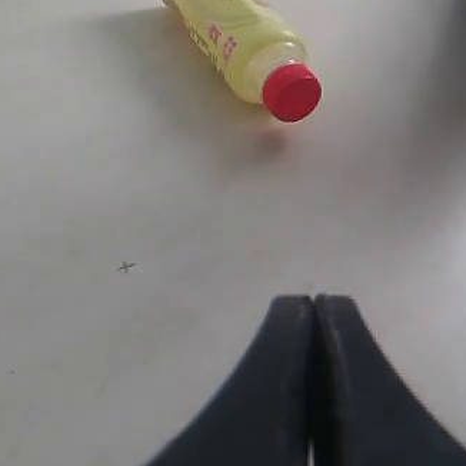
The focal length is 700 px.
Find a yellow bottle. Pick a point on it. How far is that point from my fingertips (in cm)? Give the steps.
Where the fingertips would meet: at (321, 348), depth ≈ 12.0 cm
Yellow bottle: at (246, 39), depth ≈ 50.1 cm
Forward = object depth - fingertip depth = 50.1 - 12.0 = 38.1 cm
Right of the fingertips ≈ -4.8 cm
Down from the fingertips ≈ -11.9 cm
Total distance = √(forward² + right² + down²) = √(38.1² + (-4.8)² + (-11.9)²) = 40.2 cm
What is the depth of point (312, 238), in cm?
44.1
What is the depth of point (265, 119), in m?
0.527
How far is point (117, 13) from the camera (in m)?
0.609
